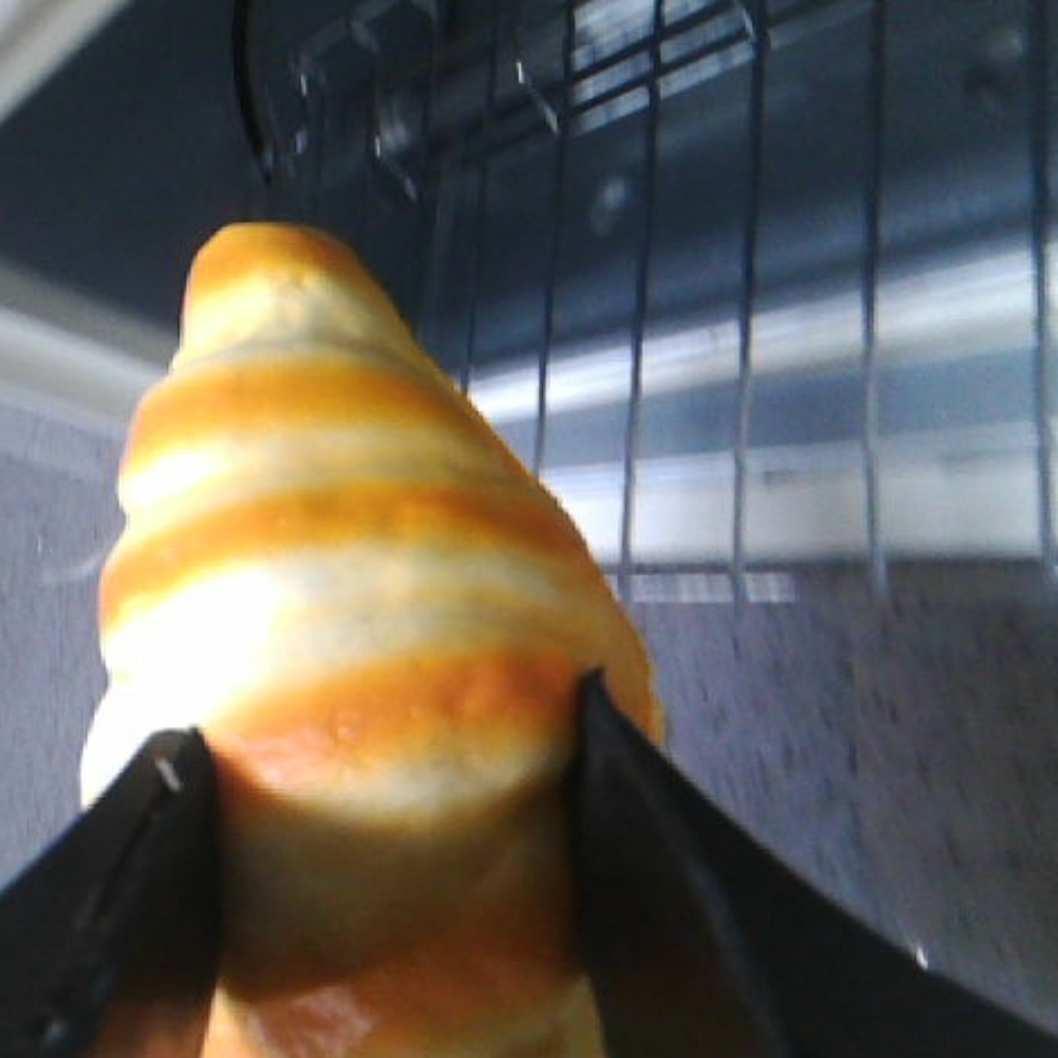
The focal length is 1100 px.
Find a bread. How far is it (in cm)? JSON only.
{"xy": [347, 587], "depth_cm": 9.9}
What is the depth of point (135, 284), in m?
0.290
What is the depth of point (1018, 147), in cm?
22.0
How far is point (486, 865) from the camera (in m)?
0.092
